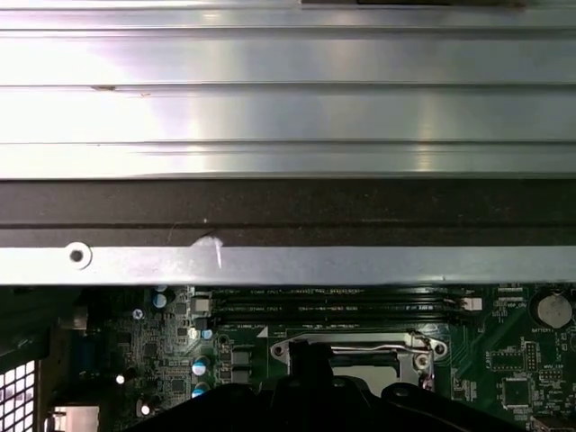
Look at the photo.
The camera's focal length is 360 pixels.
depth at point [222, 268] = 62 millimetres.
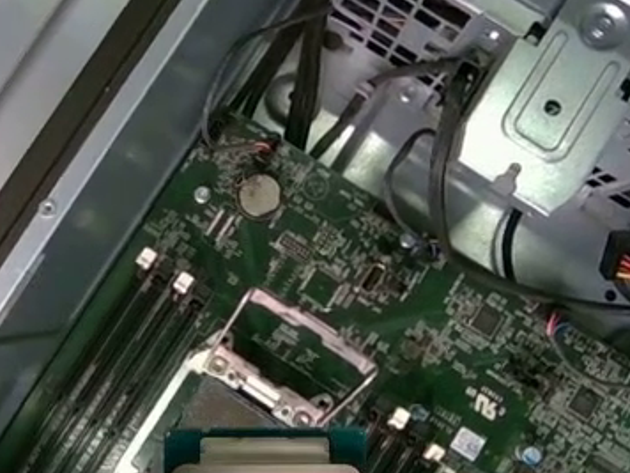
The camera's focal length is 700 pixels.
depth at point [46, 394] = 319 millimetres.
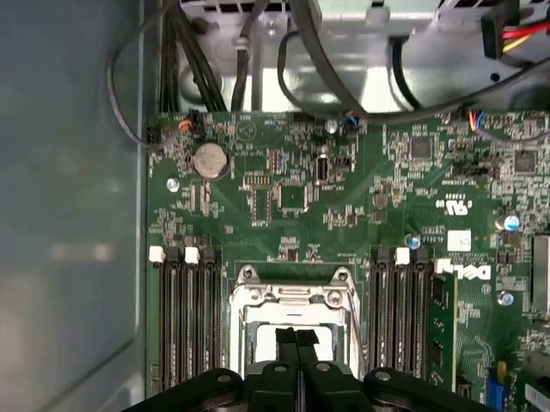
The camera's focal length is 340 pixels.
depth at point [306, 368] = 115 millimetres.
